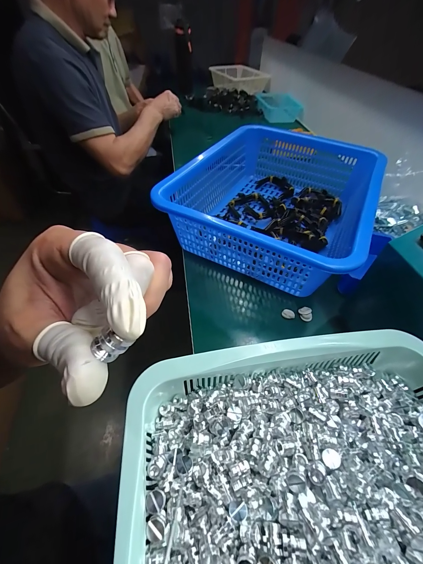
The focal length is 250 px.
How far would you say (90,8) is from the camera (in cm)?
65.6

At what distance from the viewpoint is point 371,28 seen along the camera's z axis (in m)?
1.165

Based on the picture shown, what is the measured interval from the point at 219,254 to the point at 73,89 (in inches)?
24.62

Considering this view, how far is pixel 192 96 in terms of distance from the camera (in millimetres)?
1198

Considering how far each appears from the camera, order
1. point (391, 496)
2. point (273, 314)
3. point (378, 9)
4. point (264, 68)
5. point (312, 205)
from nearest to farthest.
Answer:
point (391, 496)
point (273, 314)
point (312, 205)
point (378, 9)
point (264, 68)

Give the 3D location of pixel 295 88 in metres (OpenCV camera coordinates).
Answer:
(0.432, -0.989, 1.262)

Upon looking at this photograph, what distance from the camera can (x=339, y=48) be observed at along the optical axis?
130.0 cm

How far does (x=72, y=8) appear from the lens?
66.3cm

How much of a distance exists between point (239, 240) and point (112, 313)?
331 millimetres

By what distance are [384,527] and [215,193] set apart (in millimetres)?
611

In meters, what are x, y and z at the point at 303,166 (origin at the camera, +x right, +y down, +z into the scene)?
(0.246, -0.309, 0.660)

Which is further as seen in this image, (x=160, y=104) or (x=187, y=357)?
(x=160, y=104)

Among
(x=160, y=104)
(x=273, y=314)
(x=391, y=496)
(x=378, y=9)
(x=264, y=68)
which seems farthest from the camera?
(x=264, y=68)

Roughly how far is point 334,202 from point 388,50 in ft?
4.225

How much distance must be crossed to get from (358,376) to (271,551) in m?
0.184

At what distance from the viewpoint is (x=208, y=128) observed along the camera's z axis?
1083 mm

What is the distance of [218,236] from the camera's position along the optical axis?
423 mm

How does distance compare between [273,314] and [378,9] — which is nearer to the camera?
[273,314]

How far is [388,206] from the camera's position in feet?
1.803

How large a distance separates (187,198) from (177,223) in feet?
0.298

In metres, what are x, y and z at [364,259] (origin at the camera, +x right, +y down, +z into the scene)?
(0.211, -0.031, 0.340)

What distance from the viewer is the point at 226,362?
25.1 cm
